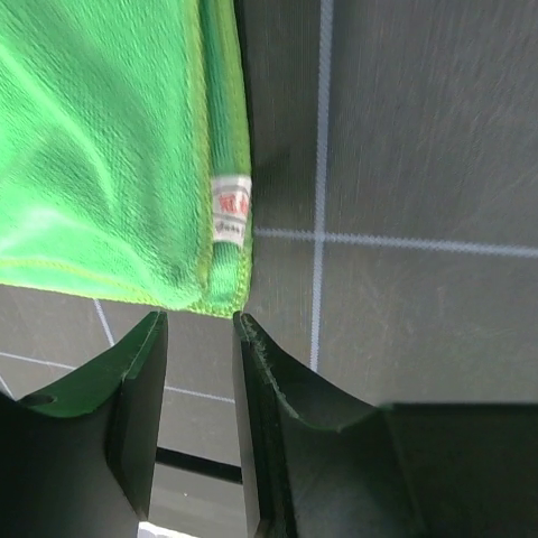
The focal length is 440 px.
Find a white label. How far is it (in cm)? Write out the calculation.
Position in the image: (230, 189)
Endpoints: (213, 210), (248, 210)
Span in the image = 248 - 213 = 35 px
Physical span ≈ 1.2 cm
Distance from the camera = focal length · physical span / span in the image = 440 · 1.2 / 35 = 15.1 cm
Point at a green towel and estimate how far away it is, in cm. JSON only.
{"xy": [43, 145], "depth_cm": 14.4}
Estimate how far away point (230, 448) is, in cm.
26.6
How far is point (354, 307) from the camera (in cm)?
16.6
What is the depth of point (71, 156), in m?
0.14
